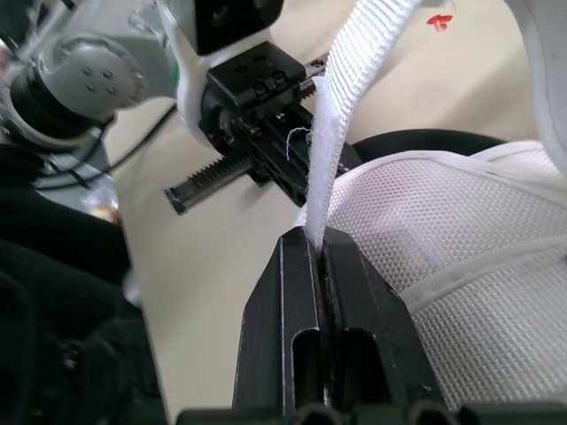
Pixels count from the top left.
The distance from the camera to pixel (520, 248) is 3.5 inches.
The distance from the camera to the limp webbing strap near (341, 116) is 2.7 inches.
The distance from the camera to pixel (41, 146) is 10.2 inches.
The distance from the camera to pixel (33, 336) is 10.3 inches.
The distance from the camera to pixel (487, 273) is 3.4 inches.
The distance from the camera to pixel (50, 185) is 12.7 inches.
